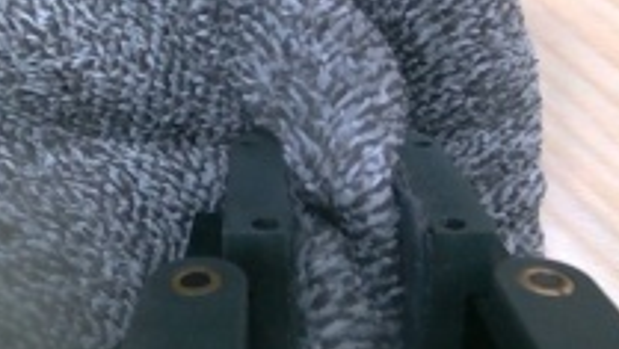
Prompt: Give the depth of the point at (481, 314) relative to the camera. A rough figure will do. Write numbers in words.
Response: Seventy-two millimetres.

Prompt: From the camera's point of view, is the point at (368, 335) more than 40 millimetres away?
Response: Yes.

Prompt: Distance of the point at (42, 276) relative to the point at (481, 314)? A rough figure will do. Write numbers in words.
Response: Fifty-two millimetres.

